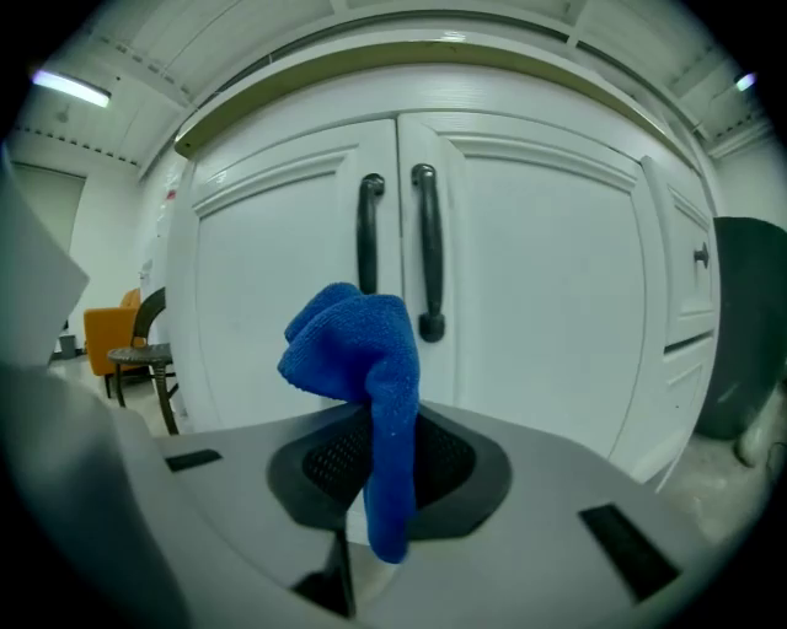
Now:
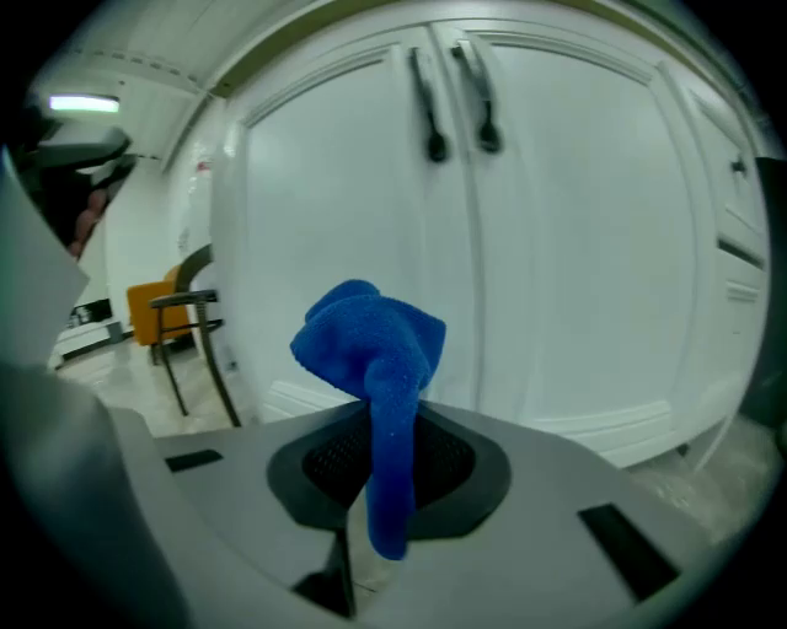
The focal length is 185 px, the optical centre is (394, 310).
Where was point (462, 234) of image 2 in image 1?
hidden
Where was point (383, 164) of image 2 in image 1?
hidden
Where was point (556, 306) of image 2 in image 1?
hidden
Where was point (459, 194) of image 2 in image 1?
hidden
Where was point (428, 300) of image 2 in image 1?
hidden
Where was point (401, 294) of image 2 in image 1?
hidden
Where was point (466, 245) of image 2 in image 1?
hidden
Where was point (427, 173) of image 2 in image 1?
hidden
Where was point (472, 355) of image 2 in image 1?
hidden
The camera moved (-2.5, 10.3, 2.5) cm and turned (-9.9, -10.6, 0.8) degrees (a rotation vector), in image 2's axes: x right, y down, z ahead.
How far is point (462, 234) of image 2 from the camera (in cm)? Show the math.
In image 1: hidden, so can't triangulate
Estimated depth ≈ 12.1 cm
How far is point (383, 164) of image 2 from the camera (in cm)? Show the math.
In image 1: hidden, so can't triangulate
Estimated depth ≈ 12.3 cm
